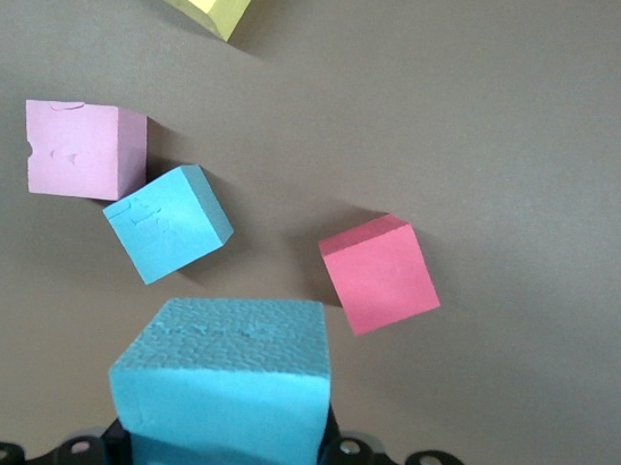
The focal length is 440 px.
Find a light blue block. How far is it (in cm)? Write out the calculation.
Location: (170, 222)
Opposite edges: (148, 184), (192, 260)
Size in pixels = √((192 - 148)² + (260 - 184)²) = 88 px
Actual size ≈ 5.7 cm
Distance = focal length × actual size / size in pixels = 440 × 5.7 / 88 = 28.5 cm
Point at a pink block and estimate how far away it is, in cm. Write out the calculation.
Location: (375, 261)
Opposite edges: (336, 289), (423, 256)
Size in pixels = √((423 - 336)² + (289 - 256)²) = 93 px
Actual size ≈ 5.9 cm
Distance = focal length × actual size / size in pixels = 440 × 5.9 / 93 = 27.9 cm
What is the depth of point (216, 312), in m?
0.15
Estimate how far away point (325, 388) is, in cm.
11.0
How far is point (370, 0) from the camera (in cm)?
30.4
